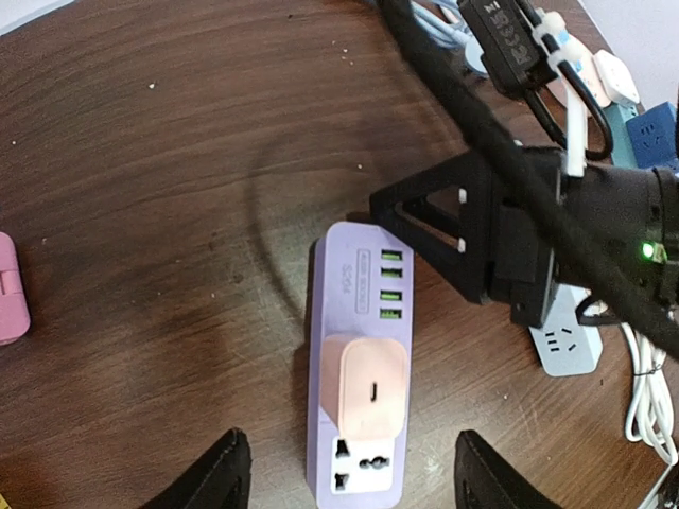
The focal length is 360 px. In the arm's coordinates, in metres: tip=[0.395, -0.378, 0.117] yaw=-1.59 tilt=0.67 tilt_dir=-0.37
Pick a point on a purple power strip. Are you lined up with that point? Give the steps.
Purple power strip: pixel (354, 251)
Where the gripper would land, going straight down: (309, 400)
Offset right in the image ≈ 0.022 m
Offset up in the image ≈ 0.076 m
Image right, in the arm's axes = (cos(yaw), sin(yaw)) = (cos(-1.59), sin(-1.59)) = (-0.019, -1.000)
Image up, in the arm's axes = (-sin(yaw), cos(yaw)) = (1.000, -0.019)
Move = offset right × image right + offset up × image up = 0.022 × (-0.019, -1.000) + 0.076 × (1.000, -0.019) = (0.076, -0.023) m
Target = tip + move = (0.395, -0.378) + (0.076, -0.023) = (0.471, -0.401) m
Length of the move = √(0.076² + (-0.023)²) = 0.079 m
Lined up (within 0.02 m)? 0.079 ≥ 0.02, so no
